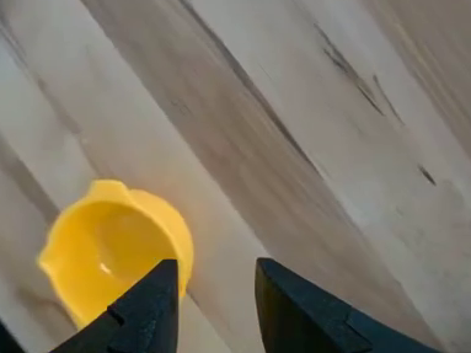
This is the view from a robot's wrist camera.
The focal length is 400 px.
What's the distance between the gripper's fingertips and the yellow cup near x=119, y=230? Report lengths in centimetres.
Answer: roughly 12.6cm
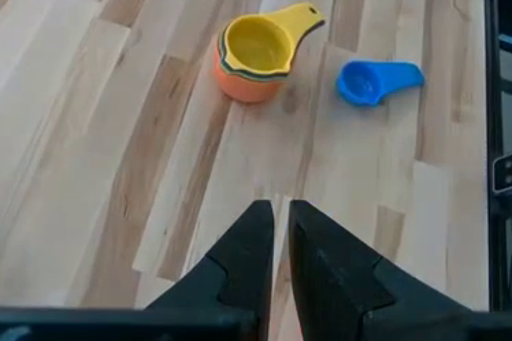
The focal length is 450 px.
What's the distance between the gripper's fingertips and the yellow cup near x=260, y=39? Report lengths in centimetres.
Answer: roughly 39.0cm
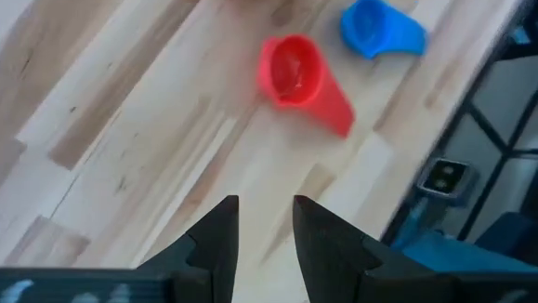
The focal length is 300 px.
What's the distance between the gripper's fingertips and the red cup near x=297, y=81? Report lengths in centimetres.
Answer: roughly 20.1cm
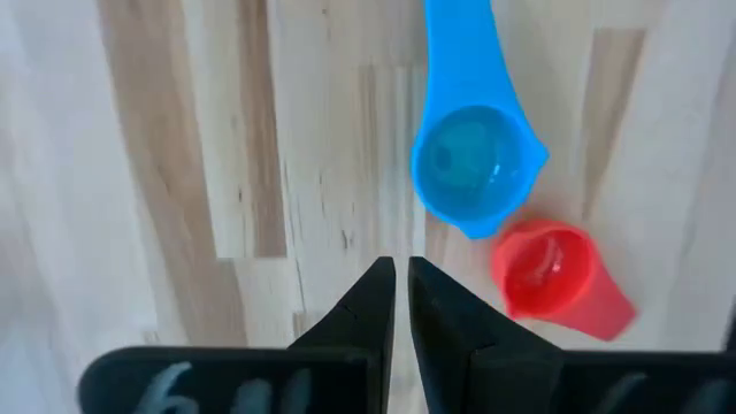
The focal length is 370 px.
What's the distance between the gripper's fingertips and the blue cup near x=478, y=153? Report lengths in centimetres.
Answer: roughly 13.4cm
